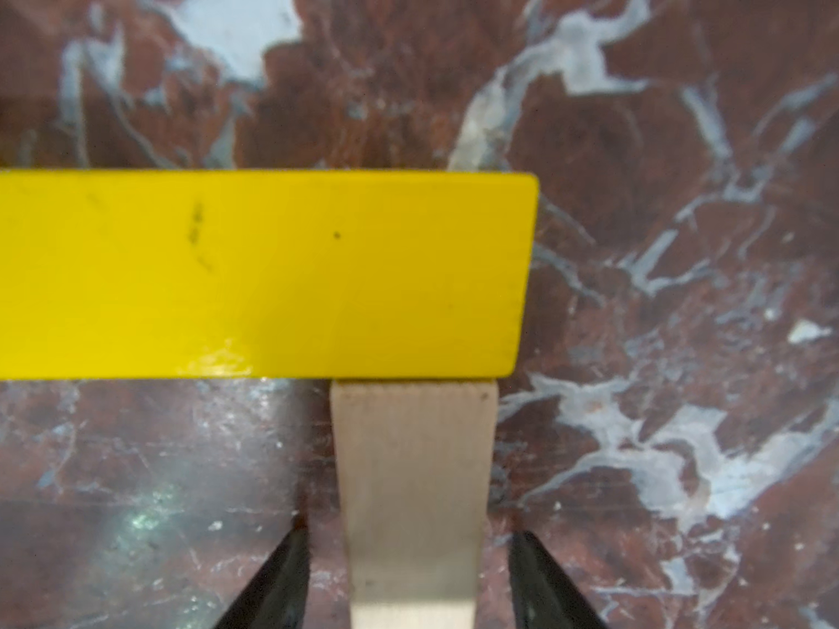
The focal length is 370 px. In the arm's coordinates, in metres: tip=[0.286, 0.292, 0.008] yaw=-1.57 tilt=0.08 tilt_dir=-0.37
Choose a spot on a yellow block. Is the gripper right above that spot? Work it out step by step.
Yellow block: pixel (70, 272)
Where the gripper would land: (410, 545)
Gap right in the image ≈ -0.050 m
Gap up in the image ≈ 0.070 m
Image right, in the arm's axes = (cos(yaw), sin(yaw)) = (cos(-1.57), sin(-1.57)) = (0.001, -1.000)
Image up, in the arm's axes = (-sin(yaw), cos(yaw)) = (1.000, 0.001)
Move = gap right × image right + gap up × image up = -0.050 × (0.001, -1.000) + 0.070 × (1.000, 0.001) = (0.070, 0.050) m
Target = tip + move = (0.286, 0.292) + (0.070, 0.050) = (0.356, 0.342) m
Distance to move = √(0.070² + 0.050²) = 0.086 m
Lined up (within 0.02 m)? 0.086 ≥ 0.02, so no
